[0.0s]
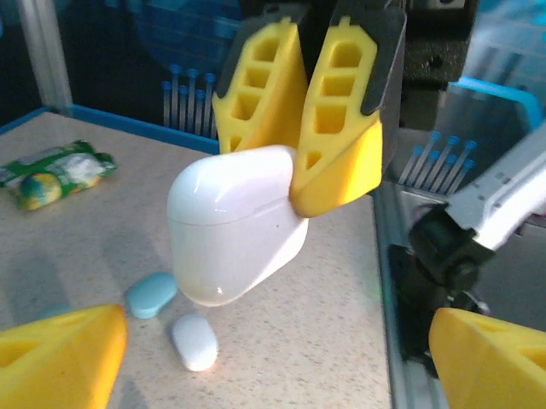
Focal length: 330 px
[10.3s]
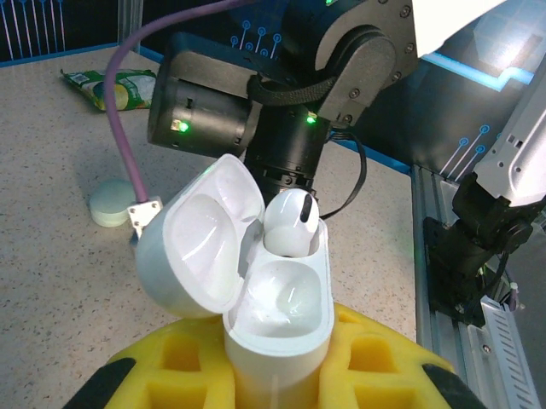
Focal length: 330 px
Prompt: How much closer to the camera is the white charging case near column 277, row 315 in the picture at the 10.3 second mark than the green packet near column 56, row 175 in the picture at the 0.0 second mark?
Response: 43.4 cm

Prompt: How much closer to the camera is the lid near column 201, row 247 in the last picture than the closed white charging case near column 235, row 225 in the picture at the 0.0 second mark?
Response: 2.3 cm

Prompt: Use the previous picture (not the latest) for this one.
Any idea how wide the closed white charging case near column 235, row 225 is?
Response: 4.1 cm

